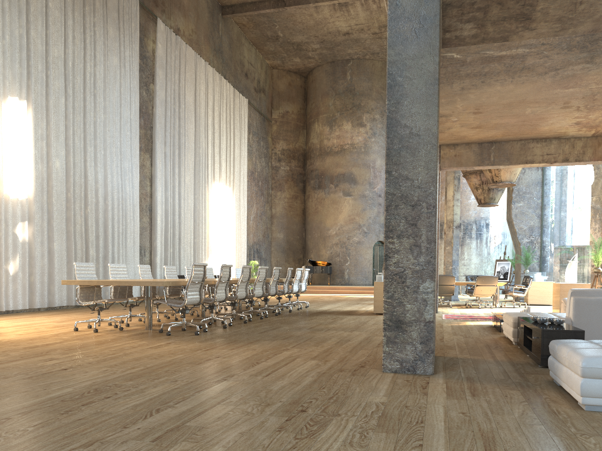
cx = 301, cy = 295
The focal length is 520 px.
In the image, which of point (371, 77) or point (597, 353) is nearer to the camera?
point (597, 353)

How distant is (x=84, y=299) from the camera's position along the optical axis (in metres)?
7.70

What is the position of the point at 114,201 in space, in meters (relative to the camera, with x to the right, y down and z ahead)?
(-4.97, -2.50, 13.81)

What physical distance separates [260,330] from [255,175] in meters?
17.9

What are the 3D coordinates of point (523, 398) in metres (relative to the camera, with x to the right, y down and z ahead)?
(1.58, 0.73, 3.66)

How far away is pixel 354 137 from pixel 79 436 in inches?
977

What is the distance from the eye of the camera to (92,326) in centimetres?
839

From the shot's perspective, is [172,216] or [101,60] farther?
[172,216]

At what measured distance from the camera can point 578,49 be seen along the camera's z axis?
6.76 m

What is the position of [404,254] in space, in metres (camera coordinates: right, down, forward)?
(0.91, -0.36, 4.52)

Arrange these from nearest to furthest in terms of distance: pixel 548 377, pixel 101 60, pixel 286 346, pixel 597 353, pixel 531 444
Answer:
pixel 531 444, pixel 597 353, pixel 548 377, pixel 286 346, pixel 101 60

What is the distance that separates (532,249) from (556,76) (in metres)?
10.5

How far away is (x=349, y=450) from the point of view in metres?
2.55

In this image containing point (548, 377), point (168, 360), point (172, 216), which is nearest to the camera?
point (548, 377)

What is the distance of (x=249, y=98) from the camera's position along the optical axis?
23780 mm

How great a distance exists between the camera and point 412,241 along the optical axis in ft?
14.8

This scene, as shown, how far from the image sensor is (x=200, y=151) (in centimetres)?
1867

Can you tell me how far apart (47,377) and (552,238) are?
183 ft

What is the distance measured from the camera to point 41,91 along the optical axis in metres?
11.3

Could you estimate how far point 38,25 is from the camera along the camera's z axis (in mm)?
11161

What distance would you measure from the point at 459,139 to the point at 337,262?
49.3 feet

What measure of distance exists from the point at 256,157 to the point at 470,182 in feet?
33.3

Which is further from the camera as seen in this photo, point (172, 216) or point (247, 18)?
point (247, 18)
